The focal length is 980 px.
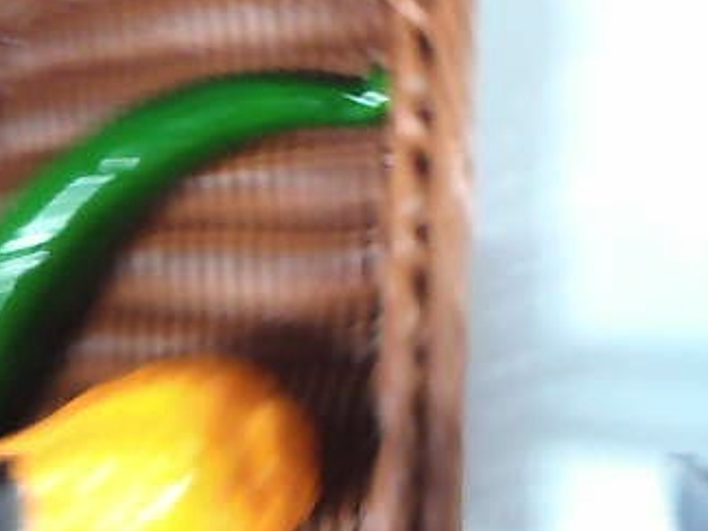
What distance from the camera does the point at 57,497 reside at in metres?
0.202

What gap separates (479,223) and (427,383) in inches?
2.97

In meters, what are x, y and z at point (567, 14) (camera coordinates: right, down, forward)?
(0.050, -0.059, 0.232)

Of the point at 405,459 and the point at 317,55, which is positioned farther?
the point at 317,55

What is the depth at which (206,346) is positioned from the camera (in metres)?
0.248

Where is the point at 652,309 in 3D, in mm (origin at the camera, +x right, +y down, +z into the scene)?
(65, 10, 216)

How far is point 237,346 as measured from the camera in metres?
0.244

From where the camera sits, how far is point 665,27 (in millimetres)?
222

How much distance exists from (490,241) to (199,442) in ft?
0.282

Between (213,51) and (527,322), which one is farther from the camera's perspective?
(213,51)

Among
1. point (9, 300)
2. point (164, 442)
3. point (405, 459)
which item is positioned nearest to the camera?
point (405, 459)

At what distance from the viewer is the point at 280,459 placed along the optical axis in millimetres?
194

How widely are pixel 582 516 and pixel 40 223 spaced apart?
14.3cm

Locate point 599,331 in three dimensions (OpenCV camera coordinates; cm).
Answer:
(5.5, 1.5, 22.0)

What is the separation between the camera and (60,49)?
0.917 ft

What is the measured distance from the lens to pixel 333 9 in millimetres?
245

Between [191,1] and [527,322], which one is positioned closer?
[527,322]

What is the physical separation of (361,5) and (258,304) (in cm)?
7.8

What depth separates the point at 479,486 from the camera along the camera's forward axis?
228 mm

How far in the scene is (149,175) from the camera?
23.6 cm

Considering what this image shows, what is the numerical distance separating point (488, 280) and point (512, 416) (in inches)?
1.27

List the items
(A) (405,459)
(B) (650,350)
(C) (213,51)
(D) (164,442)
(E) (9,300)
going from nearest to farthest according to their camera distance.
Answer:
(A) (405,459) → (D) (164,442) → (B) (650,350) → (E) (9,300) → (C) (213,51)

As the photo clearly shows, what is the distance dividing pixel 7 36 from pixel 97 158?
0.073 meters
